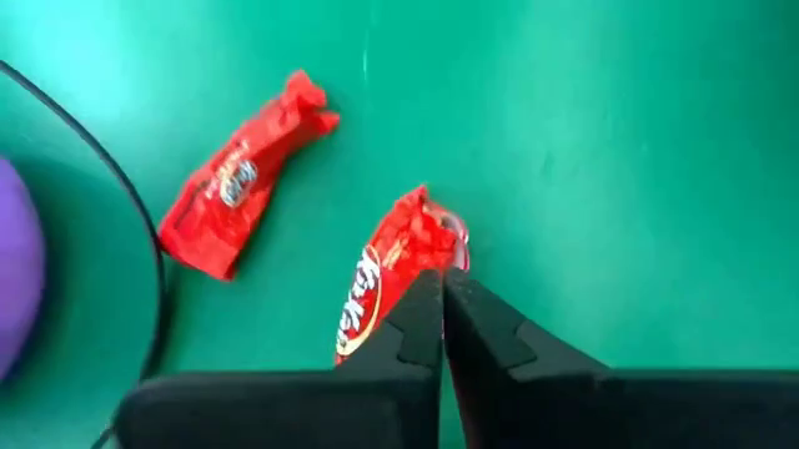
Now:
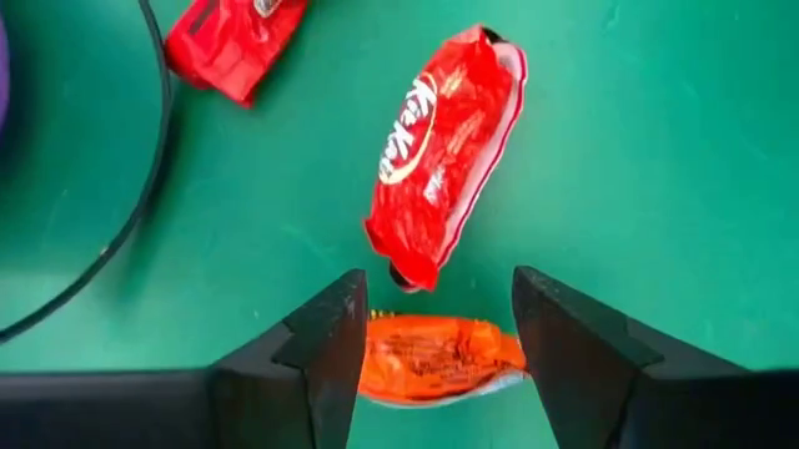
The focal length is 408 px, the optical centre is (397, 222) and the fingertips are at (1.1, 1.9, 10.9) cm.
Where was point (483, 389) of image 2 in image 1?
out of view
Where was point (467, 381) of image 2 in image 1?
out of view
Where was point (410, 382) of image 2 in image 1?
out of view
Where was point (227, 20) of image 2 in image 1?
[204, 214]
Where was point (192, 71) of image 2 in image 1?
[179, 258]
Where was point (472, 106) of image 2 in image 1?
[416, 272]
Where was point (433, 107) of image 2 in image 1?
[378, 280]
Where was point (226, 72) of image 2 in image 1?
[207, 256]
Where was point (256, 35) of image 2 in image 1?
[228, 223]
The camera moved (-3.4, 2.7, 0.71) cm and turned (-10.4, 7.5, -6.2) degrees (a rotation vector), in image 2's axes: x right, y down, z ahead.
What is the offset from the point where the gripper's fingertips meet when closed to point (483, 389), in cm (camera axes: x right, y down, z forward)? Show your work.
Same point in image 1: out of view, so can't triangulate
Depth ≈ 11.7 cm
Right of the camera = (x - centre x) · depth / focal length = (483 - 397) · 11.7 / 408 = 2.5 cm
Down from the camera = (y - centre y) · depth / focal length = (389 - 222) · 11.7 / 408 = 4.8 cm
Offset = (right, down, depth) - fingertips = (2.5, 4.8, 11.7) - (1.1, 1.9, 10.9) = (1.4, 2.9, 0.8) cm
Between the fingers? no
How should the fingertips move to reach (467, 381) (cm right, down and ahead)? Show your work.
Same point in image 1: out of view, so can't triangulate
Depth ≈ 11.5 cm
Right of the camera = (x - centre x) · depth / focal length = (467 - 397) · 11.5 / 408 = 2.0 cm
Down from the camera = (y - centre y) · depth / focal length = (381 - 222) · 11.5 / 408 = 4.5 cm
Offset = (right, down, depth) - fingertips = (2.0, 4.5, 11.5) - (1.1, 1.9, 10.9) = (0.9, 2.6, 0.6) cm
Between the fingers? no
